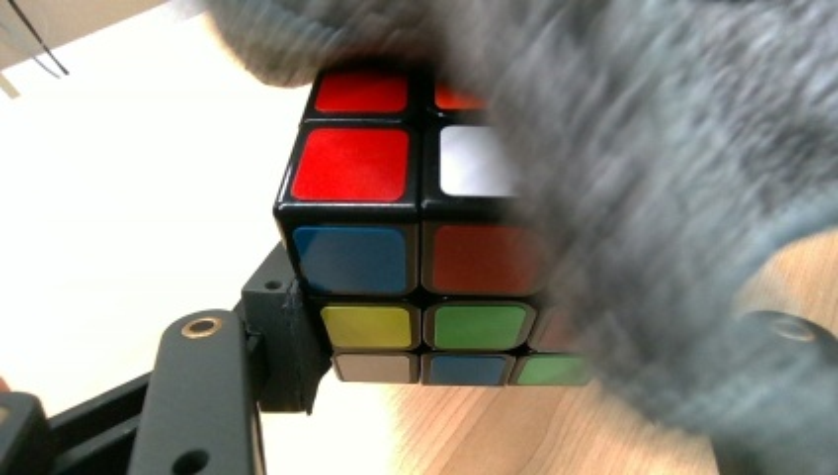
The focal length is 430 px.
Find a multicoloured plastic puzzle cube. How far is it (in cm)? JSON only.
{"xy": [419, 268], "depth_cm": 8.0}
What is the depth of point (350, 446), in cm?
16.0
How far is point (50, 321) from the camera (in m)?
0.211
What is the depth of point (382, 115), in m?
0.081
